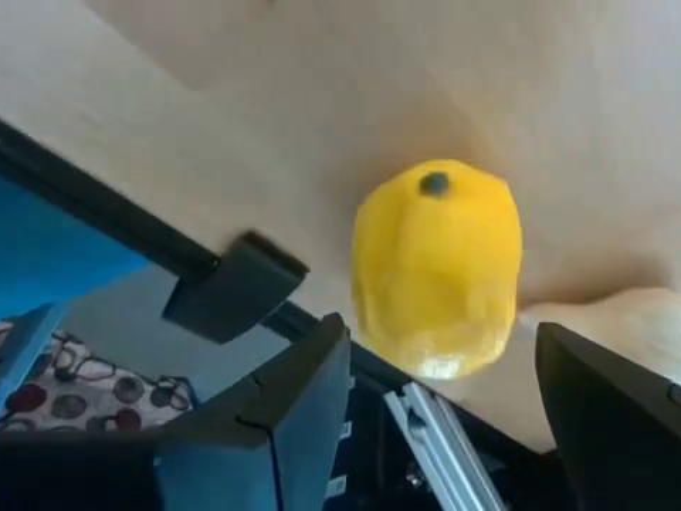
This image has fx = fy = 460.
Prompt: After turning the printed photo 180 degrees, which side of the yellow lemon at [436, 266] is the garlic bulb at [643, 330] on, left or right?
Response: Left

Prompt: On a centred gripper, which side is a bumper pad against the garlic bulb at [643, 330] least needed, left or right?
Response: Left

